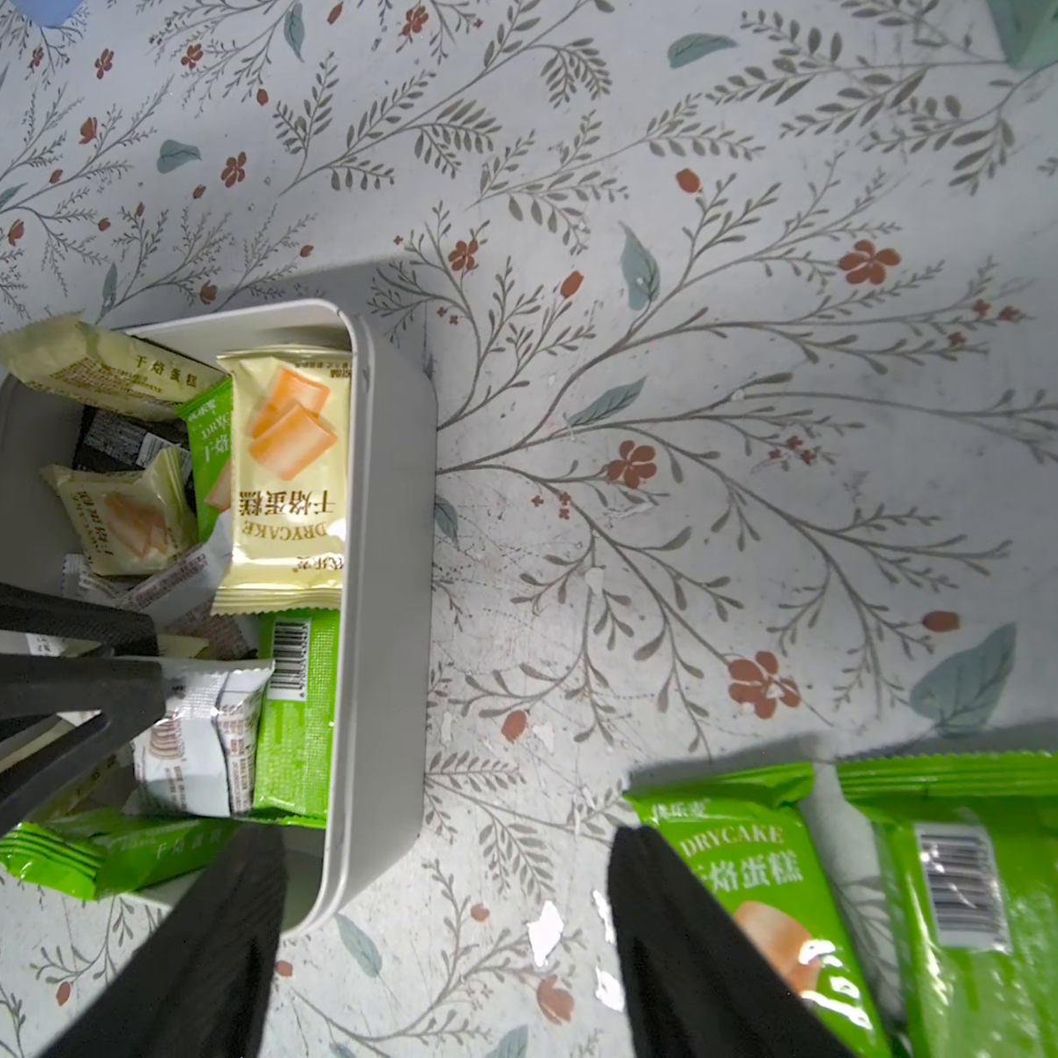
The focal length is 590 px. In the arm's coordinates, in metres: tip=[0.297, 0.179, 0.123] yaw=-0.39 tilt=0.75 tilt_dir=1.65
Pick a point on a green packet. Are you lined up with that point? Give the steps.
Green packet: at (986, 824)
Spot straight below the gripper: (588, 744)
Gap right in the picture ≈ 0.101 m
Gap up in the picture ≈ -0.009 m
Picture right, in the arm's axes = (cos(yaw), sin(yaw)) = (cos(-0.39), sin(-0.39)) = (0.925, -0.380)
Picture up, in the arm's axes = (-sin(yaw), cos(yaw)) = (0.380, 0.925)
Move = gap right × picture right + gap up × picture up = 0.101 × (0.925, -0.380) + (-0.009) × (0.380, 0.925) = (0.090, -0.047) m
New position = tip + move = (0.297, 0.179) + (0.090, -0.047) = (0.387, 0.132) m
Length of the move = √(0.090² + (-0.047)²) = 0.102 m
Lined up (within 0.02 m)? 0.102 ≥ 0.02, so no
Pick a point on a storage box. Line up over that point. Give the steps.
Storage box: at (22, 531)
Spot straight below the gripper: (588, 744)
Gap right in the picture ≈ -0.243 m
Gap up in the picture ≈ 0.075 m
Picture right, in the arm's axes = (cos(yaw), sin(yaw)) = (cos(-0.39), sin(-0.39)) = (0.925, -0.380)
Picture up, in the arm's axes = (-sin(yaw), cos(yaw)) = (0.380, 0.925)
Move = gap right × picture right + gap up × picture up = -0.243 × (0.925, -0.380) + 0.075 × (0.380, 0.925) = (-0.196, 0.162) m
New position = tip + move = (0.297, 0.179) + (-0.196, 0.162) = (0.101, 0.341) m
Length of the move = √((-0.196)² + 0.162²) = 0.254 m
Lined up before moving (within 0.02 m)? 0.254 ≥ 0.02, so no
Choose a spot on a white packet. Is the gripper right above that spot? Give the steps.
White packet: at (192, 755)
Spot straight below the gripper: (588, 744)
Gap right in the picture ≈ -0.121 m
Gap up in the picture ≈ -0.003 m
Picture right, in the arm's axes = (cos(yaw), sin(yaw)) = (cos(-0.39), sin(-0.39)) = (0.925, -0.380)
Picture up, in the arm's axes = (-sin(yaw), cos(yaw)) = (0.380, 0.925)
Move = gap right × picture right + gap up × picture up = -0.121 × (0.925, -0.380) + (-0.003) × (0.380, 0.925) = (-0.113, 0.043) m
New position = tip + move = (0.297, 0.179) + (-0.113, 0.043) = (0.184, 0.222) m
Length of the move = √((-0.113)² + 0.043²) = 0.121 m
Lined up (within 0.02 m)? 0.121 ≥ 0.02, so no
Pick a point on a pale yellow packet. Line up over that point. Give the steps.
Pale yellow packet: at (286, 380)
Spot straight below the gripper: (588, 744)
Gap right in the picture ≈ -0.080 m
Gap up in the picture ≈ 0.109 m
Picture right, in the arm's axes = (cos(yaw), sin(yaw)) = (cos(-0.39), sin(-0.39)) = (0.925, -0.380)
Picture up, in the arm's axes = (-sin(yaw), cos(yaw)) = (0.380, 0.925)
Move = gap right × picture right + gap up × picture up = -0.080 × (0.925, -0.380) + 0.109 × (0.380, 0.925) = (-0.033, 0.131) m
New position = tip + move = (0.297, 0.179) + (-0.033, 0.131) = (0.264, 0.310) m
Length of the move = √((-0.033)² + 0.131²) = 0.135 m
Lined up before moving (within 0.02 m)? 0.135 ≥ 0.02, so no
